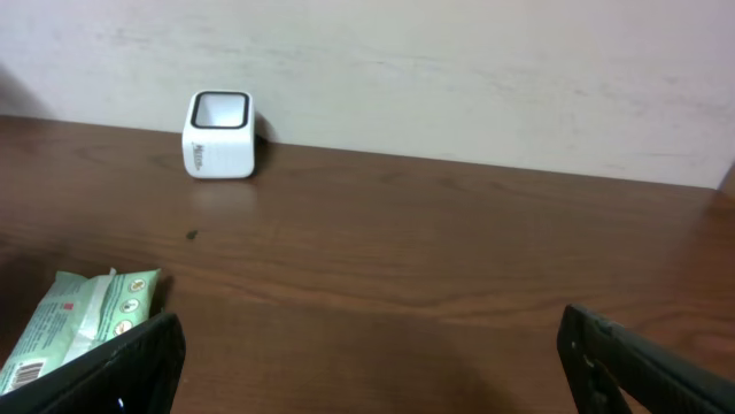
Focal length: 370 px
Right or left — which way should the gripper go to line up with the pale green packet at column 93, row 308? left
Does the barcode at column 29, row 372 have to be shifted right or left in the frame to come in line with the gripper? right
Down or up: in the picture, where is the pale green packet at column 93, row 308 compared with the barcode at column 29, row 372? up
Moving forward 20 centimeters, would the gripper's fingertips go farther than the barcode at column 29, row 372? Yes.
